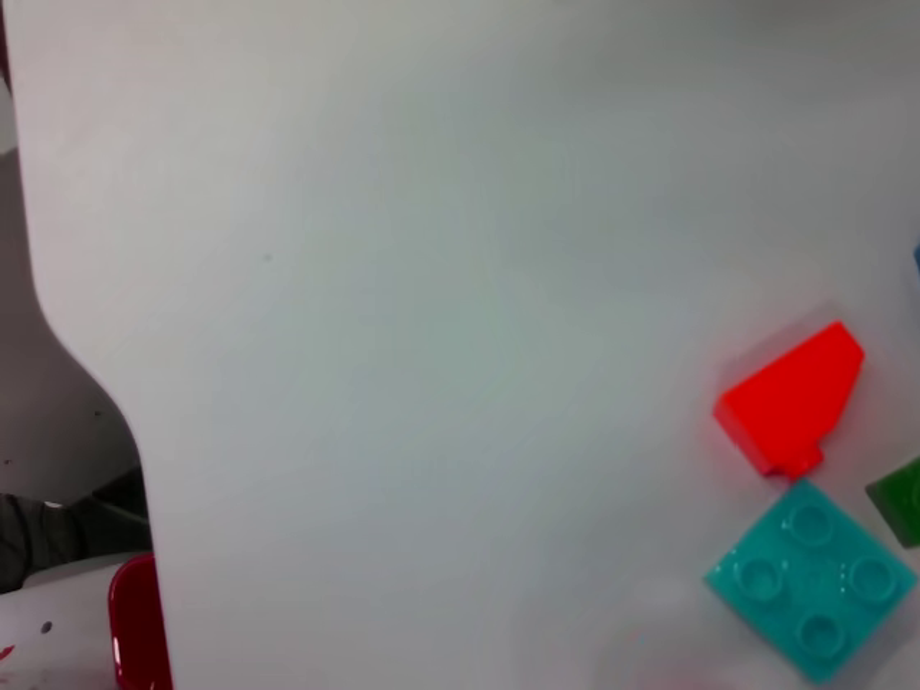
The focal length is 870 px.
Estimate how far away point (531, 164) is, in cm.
22.6
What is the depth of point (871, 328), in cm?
20.2
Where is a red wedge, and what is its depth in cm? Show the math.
Location: (791, 396)
Edges: (741, 448), (860, 371)
Size in pixels = √((860 − 741)² + (448 − 371)²) = 142 px
Physical size ≈ 3.0 cm
Depth = focal length × physical size ÷ size in pixels = 870 × 3.0 ÷ 142 = 18.4 cm
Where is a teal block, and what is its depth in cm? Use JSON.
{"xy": [812, 577], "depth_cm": 18.2}
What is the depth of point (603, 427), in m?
0.20
